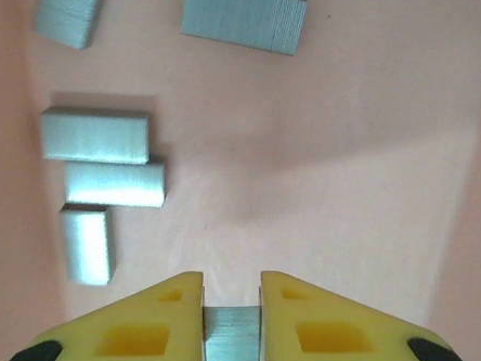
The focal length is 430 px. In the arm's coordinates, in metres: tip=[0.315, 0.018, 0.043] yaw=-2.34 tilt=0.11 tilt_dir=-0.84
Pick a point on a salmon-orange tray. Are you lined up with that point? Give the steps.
Salmon-orange tray: pixel (391, 124)
Spot straight below the gripper: (228, 220)
Gap right in the picture ≈ 0.043 m
Gap up in the picture ≈ 0.029 m
Picture right, in the arm's axes = (cos(yaw), sin(yaw)) = (cos(-2.34), sin(-2.34)) = (-0.696, -0.718)
Picture up, in the arm's axes = (-sin(yaw), cos(yaw)) = (0.718, -0.696)
Move = gap right × picture right + gap up × picture up = 0.043 × (-0.696, -0.718) + 0.029 × (0.718, -0.696) = (-0.009, -0.051) m
New position = tip + move = (0.315, 0.018) + (-0.009, -0.051) = (0.306, -0.033) m
Distance to move = √((-0.009)² + (-0.051)²) = 0.052 m
Lined up (within 0.02 m)? 0.052 ≥ 0.02, so no
